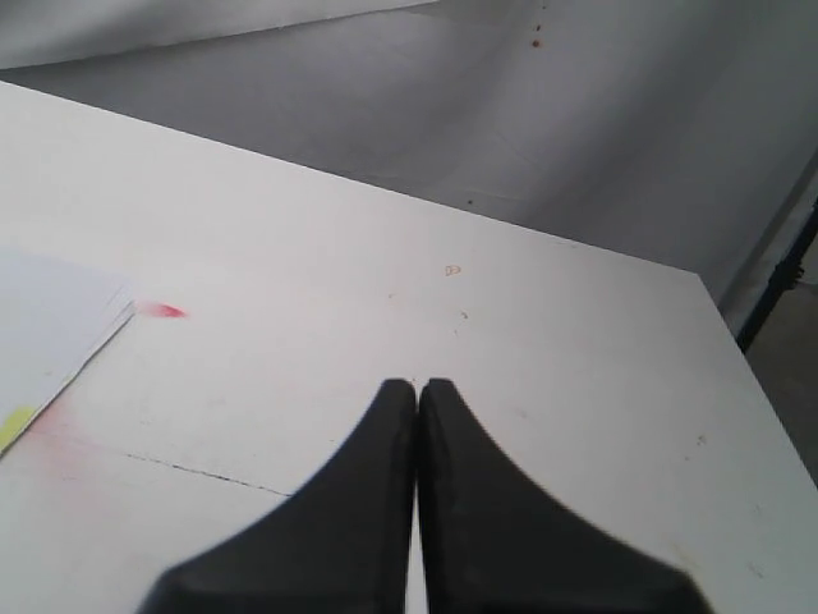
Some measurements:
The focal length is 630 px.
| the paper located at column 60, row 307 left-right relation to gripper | Left. |
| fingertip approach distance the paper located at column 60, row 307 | 28.5 centimetres. |
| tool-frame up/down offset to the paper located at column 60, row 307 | 8.7 centimetres down. |
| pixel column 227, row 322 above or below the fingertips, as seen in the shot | Above. |
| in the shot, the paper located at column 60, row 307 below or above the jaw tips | Above. |
